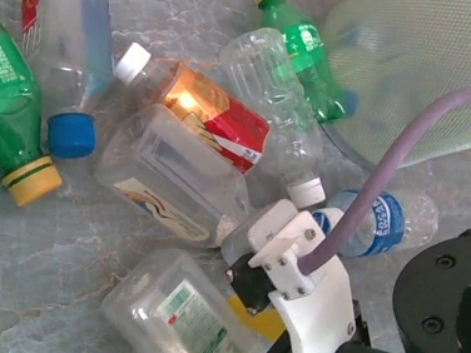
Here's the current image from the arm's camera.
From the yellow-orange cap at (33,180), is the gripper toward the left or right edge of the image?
Right.
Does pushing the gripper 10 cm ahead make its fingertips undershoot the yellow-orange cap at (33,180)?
Yep.
